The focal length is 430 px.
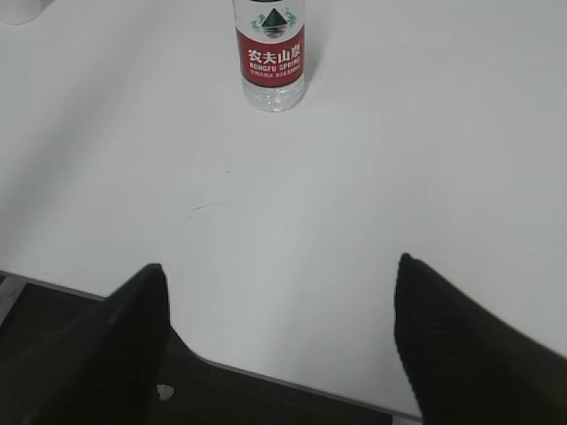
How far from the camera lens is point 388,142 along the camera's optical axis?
449mm

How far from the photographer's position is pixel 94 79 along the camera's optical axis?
1.603ft

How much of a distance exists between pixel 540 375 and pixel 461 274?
0.33 meters

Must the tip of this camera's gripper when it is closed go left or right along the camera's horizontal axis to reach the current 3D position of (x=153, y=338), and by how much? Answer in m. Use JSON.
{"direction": "left", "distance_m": 0.031}

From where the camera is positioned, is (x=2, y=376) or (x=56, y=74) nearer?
(x=2, y=376)

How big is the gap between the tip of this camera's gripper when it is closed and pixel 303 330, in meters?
0.24

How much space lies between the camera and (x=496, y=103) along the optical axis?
1.580ft

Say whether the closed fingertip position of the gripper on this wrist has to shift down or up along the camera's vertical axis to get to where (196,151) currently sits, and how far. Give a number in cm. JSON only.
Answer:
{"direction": "up", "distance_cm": 7.0}

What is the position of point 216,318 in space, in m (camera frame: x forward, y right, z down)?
(0.351, -0.055, 0.098)

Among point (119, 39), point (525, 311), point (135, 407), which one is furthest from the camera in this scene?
point (119, 39)

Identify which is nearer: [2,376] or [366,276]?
[2,376]

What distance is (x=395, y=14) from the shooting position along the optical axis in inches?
22.25

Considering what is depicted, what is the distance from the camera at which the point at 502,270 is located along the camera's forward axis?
14.85 inches

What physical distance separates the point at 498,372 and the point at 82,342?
0.236ft

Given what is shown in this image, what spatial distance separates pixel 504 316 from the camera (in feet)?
1.17

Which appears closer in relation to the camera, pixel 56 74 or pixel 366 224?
pixel 366 224

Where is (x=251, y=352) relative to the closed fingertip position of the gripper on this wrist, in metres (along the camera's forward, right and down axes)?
(0.216, -0.025, 0.096)

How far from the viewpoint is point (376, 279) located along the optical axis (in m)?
0.37

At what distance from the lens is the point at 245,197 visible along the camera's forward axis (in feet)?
1.35

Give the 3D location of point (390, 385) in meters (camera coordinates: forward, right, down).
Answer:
(0.328, 0.079, 0.142)

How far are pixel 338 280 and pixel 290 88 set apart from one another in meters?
0.21

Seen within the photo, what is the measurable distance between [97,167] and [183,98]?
0.12 meters

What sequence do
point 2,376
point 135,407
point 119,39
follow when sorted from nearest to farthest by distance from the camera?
point 2,376
point 135,407
point 119,39

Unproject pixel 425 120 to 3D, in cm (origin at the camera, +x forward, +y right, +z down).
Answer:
(46.6, 15.0, -8.1)

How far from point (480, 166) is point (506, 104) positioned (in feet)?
0.32

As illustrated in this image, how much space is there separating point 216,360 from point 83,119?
28.8 cm

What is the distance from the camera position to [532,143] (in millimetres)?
451
